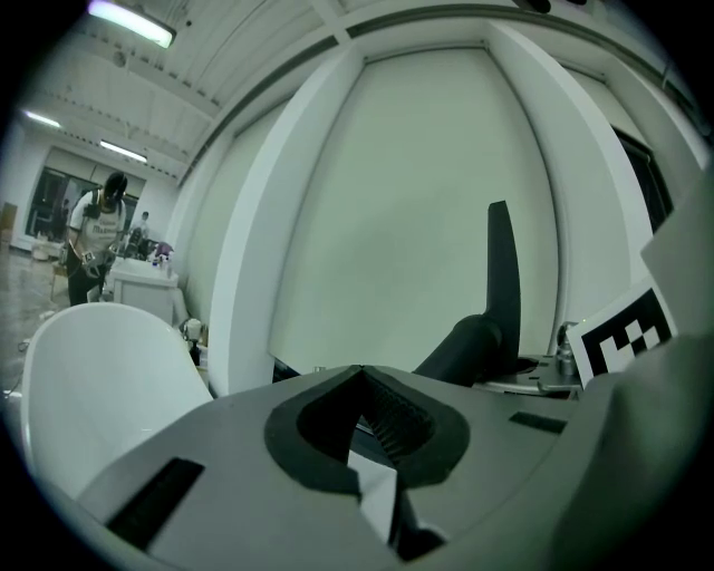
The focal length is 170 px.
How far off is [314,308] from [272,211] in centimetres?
35.9

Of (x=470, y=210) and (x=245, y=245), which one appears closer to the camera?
(x=470, y=210)

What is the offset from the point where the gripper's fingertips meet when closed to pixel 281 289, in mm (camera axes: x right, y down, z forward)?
(-293, -33, 483)

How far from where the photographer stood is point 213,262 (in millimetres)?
904

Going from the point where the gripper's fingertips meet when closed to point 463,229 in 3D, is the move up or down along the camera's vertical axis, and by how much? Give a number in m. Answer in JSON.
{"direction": "up", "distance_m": 0.191}

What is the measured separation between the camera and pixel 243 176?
0.929 metres

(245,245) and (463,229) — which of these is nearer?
(463,229)

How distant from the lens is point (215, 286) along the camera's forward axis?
1.738 feet

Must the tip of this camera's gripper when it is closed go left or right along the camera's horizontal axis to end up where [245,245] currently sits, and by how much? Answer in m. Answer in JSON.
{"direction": "left", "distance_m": 0.356}

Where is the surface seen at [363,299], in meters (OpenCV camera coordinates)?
(0.012, 0.042, 0.452)

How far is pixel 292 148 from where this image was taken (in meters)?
0.505

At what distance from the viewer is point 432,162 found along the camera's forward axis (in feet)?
1.402

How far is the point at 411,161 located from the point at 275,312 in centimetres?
70.9

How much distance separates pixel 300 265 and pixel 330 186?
31.6 centimetres

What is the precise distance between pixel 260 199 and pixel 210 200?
58.05 inches

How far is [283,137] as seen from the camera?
1.565 ft

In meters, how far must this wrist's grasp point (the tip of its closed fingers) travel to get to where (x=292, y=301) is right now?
0.510

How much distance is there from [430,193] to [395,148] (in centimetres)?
23.7

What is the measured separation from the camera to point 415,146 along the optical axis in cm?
45.6

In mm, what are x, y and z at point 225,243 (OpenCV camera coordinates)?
(-497, -152, 529)

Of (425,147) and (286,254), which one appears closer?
(425,147)

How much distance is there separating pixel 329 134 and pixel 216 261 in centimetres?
97.1

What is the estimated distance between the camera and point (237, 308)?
0.463 metres

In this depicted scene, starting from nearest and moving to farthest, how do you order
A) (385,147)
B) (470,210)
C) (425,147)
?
1. (470,210)
2. (425,147)
3. (385,147)

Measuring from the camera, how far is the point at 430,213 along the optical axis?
41.7 centimetres

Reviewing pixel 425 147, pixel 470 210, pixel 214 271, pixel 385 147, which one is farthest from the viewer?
pixel 214 271

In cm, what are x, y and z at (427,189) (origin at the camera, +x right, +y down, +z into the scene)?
(19.8, -27.3, 42.8)
